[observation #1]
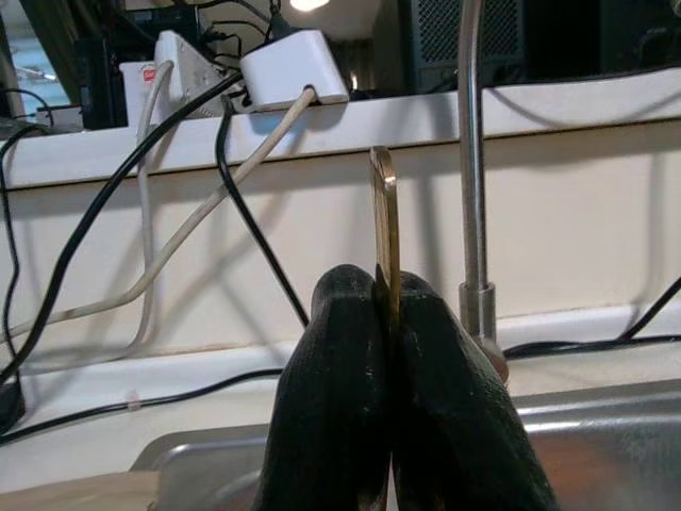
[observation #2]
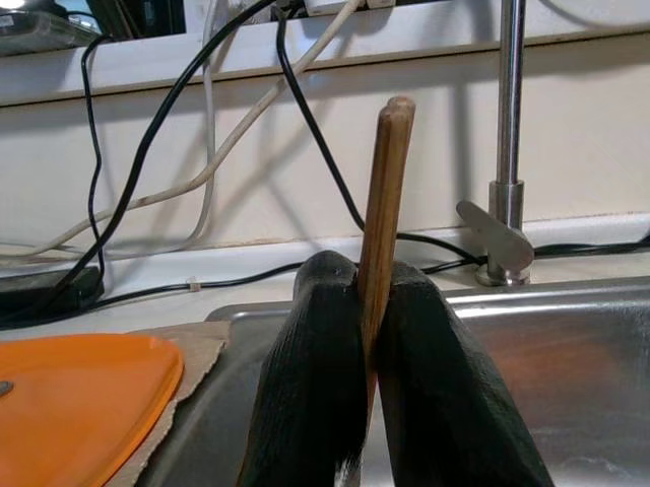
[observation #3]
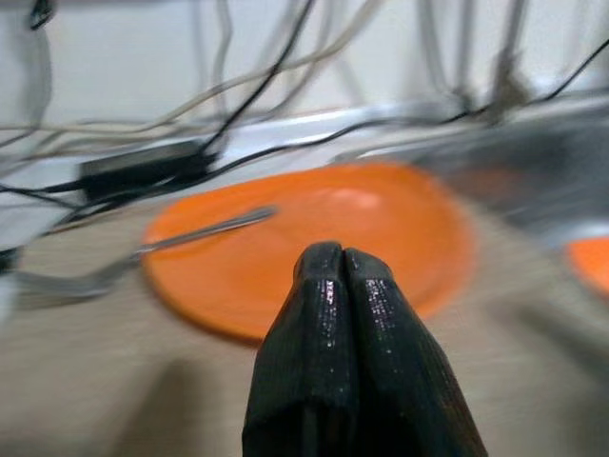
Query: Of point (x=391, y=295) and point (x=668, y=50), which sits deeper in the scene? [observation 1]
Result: point (x=668, y=50)
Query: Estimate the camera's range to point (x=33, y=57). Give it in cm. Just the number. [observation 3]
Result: 37.9
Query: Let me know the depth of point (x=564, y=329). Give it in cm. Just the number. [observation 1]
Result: 39.3
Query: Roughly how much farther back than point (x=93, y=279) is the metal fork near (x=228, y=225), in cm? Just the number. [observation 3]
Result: 5.6
